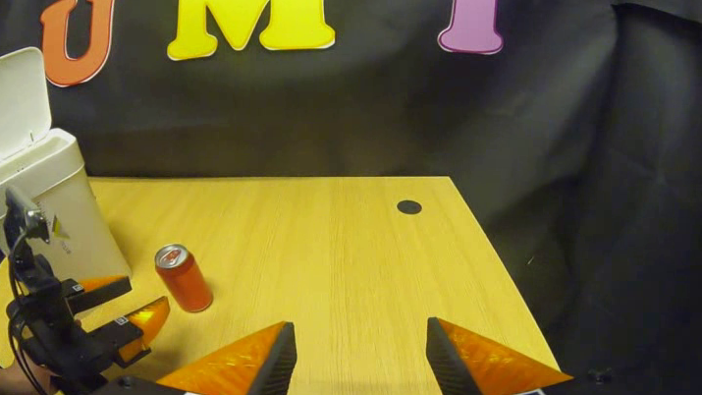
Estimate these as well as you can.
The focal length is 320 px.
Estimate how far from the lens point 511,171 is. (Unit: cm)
Looks like 72.3 cm.
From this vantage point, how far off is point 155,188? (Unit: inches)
It's roughly 27.7 in from the lens.
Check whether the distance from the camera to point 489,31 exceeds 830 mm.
No
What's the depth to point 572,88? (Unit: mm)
Roughly 569 mm.
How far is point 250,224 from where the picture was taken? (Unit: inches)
About 23.8 in.
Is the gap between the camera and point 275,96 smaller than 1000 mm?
Yes
